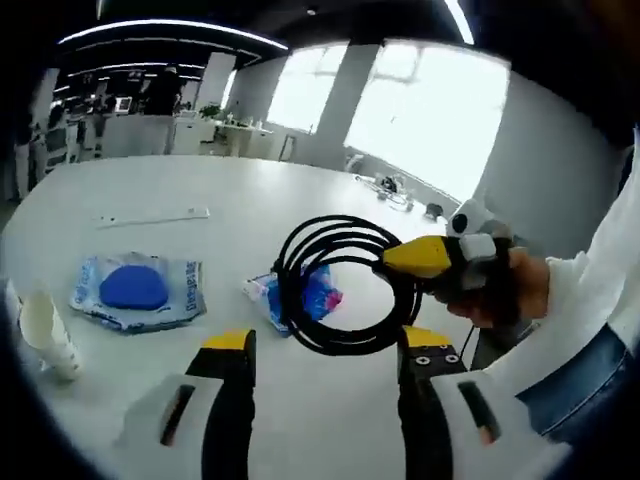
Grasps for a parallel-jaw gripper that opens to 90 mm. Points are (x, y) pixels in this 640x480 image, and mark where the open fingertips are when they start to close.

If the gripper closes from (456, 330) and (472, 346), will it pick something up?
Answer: Yes

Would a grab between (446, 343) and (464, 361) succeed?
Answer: No

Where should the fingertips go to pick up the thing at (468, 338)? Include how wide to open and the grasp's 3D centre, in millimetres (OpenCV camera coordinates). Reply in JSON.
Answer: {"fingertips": [[464, 356], [467, 331]], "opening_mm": 85, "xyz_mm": [278, 210, 313]}

